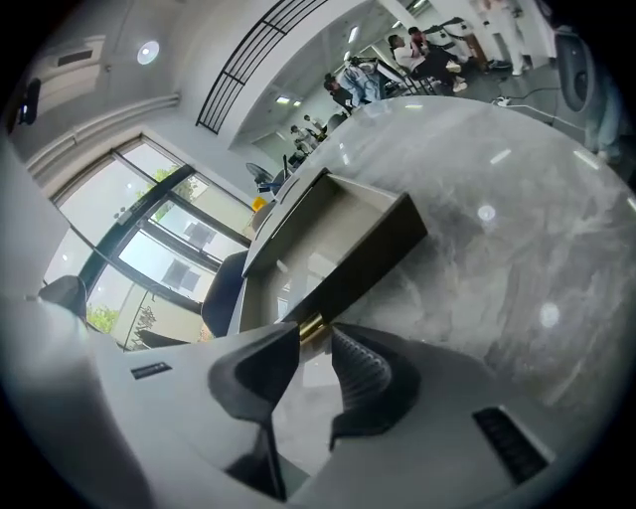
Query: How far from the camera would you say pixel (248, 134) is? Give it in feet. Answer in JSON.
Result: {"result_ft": 12.9}
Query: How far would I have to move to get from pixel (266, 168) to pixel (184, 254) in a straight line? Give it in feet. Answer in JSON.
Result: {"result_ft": 10.5}
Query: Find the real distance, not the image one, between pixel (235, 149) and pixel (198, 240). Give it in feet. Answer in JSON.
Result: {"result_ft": 9.1}
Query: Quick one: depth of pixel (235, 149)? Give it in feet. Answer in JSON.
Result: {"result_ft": 10.8}
